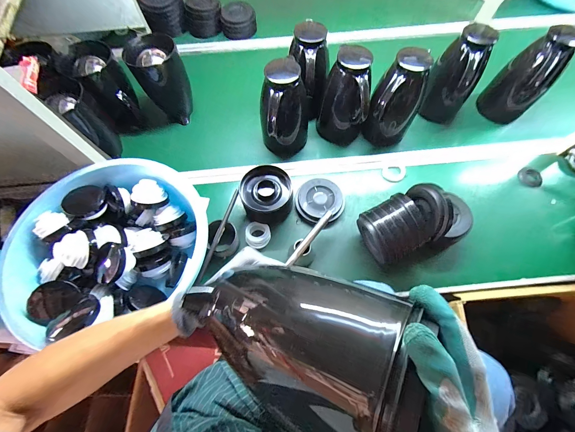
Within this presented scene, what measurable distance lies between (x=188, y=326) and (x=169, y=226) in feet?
1.085

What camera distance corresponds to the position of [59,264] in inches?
18.74

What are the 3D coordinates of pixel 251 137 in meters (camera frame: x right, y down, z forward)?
(-0.116, -0.257, 0.816)

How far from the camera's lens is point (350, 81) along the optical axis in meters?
0.575

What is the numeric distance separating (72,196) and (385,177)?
0.737 meters

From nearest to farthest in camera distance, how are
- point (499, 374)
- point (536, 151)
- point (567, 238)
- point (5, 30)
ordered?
1. point (499, 374)
2. point (5, 30)
3. point (567, 238)
4. point (536, 151)

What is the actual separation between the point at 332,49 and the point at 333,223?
0.442 m

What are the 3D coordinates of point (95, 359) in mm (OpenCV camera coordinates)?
(-204, 152, 266)

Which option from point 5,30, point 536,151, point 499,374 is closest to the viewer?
point 499,374

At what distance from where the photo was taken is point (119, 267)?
46.5 centimetres

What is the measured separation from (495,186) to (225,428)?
82.4cm

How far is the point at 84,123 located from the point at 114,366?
1.886 ft

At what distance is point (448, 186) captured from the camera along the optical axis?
66.2 centimetres

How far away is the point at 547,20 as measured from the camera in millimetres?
1020

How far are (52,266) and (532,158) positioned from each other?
1208mm

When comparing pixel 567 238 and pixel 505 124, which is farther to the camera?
pixel 505 124

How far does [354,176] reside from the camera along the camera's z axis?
2.254 feet

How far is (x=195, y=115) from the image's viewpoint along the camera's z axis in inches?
30.27

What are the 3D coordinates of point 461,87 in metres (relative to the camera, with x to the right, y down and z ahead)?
(0.421, -0.311, 0.604)

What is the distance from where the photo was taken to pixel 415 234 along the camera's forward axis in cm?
49.7

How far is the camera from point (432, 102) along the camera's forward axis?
2.363ft

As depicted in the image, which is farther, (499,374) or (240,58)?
(240,58)

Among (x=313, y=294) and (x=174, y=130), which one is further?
(x=174, y=130)
